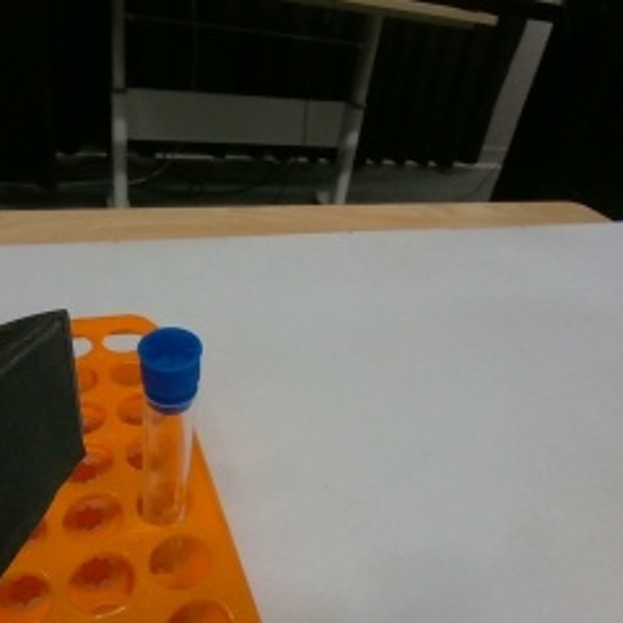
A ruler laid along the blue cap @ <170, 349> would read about 2cm.
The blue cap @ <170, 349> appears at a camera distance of 15cm.
